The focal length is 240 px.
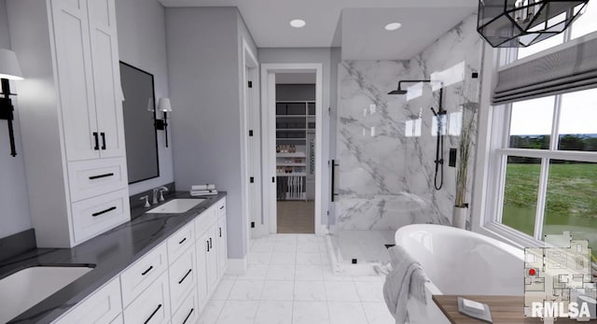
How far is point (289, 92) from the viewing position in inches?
225

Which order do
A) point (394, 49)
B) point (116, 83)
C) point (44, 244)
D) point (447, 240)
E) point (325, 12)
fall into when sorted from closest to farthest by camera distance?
point (44, 244), point (116, 83), point (447, 240), point (325, 12), point (394, 49)

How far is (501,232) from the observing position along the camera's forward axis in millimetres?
2033

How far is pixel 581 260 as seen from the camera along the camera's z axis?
1357 mm

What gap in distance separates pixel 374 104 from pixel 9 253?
373 cm

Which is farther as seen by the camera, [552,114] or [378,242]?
[378,242]

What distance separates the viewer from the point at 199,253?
196cm

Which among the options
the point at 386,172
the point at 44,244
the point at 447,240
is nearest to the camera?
the point at 44,244

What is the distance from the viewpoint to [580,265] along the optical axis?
1357 mm

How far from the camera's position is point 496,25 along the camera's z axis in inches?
41.1

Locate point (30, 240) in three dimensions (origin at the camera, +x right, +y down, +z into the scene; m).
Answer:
(-1.44, 0.42, 1.27)

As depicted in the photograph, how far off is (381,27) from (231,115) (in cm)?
193

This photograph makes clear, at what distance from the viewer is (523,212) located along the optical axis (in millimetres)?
1948

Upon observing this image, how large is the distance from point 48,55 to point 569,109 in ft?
10.0

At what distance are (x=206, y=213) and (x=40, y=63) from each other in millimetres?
1394

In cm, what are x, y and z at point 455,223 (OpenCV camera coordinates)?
(153, 60, 230)

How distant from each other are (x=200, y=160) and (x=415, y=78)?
3.00 metres

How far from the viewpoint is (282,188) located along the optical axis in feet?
19.1

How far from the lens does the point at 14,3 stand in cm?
118

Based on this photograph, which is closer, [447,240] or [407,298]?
[407,298]

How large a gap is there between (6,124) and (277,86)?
488 cm

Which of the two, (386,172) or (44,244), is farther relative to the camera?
(386,172)

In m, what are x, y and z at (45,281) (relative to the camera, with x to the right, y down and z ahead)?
(-1.19, 0.56, 1.11)
